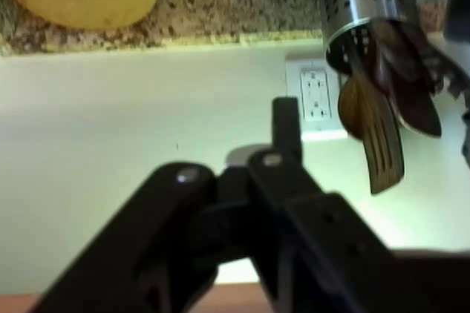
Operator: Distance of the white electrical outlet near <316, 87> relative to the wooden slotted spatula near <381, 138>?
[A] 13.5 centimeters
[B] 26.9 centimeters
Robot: [A] 13.5 centimeters
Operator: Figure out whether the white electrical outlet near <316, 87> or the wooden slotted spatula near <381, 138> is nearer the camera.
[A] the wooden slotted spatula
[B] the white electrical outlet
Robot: [A] the wooden slotted spatula
